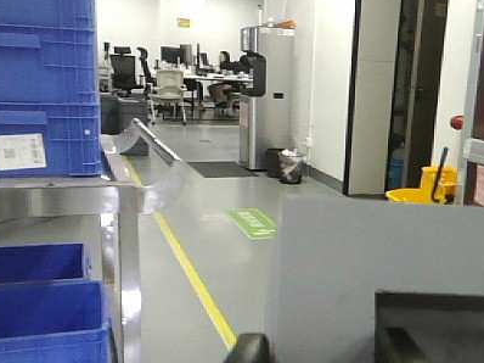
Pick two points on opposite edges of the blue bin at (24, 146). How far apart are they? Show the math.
Real size ≈ 15.1 cm
Edge pixels: (24, 104), (24, 174)
Apparent size = 174 − 104 = 70 px
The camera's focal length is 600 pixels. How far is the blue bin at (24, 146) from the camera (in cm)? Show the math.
Depth = focal length × real size ÷ apparent size = 600 × 15.1 ÷ 70 = 129.4 cm
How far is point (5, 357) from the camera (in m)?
1.27
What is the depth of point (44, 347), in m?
1.30
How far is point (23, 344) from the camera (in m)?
1.28
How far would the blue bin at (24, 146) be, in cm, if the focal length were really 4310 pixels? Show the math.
Depth = focal length × real size ÷ apparent size = 4310 × 15.1 ÷ 70 = 929.7 cm
